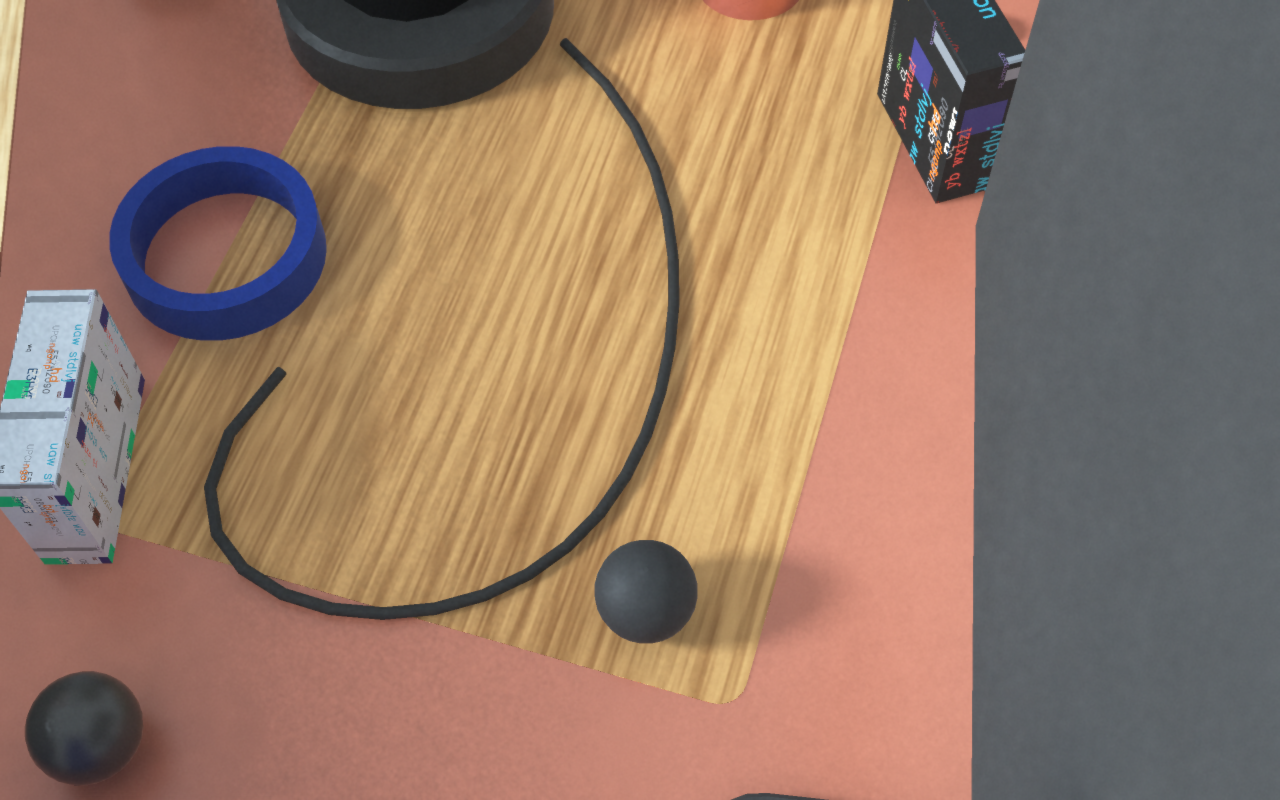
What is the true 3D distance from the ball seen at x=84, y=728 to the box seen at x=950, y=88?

Around 44.6 cm

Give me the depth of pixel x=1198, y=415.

Around 26.6 cm

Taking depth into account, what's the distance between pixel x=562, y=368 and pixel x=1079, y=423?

Around 36.9 cm

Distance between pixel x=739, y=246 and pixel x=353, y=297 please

Around 18.2 cm

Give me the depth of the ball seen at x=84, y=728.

Around 57.7 cm

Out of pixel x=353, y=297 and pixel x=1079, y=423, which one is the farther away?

Pixel x=353, y=297

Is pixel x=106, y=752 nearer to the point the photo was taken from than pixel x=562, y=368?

Yep

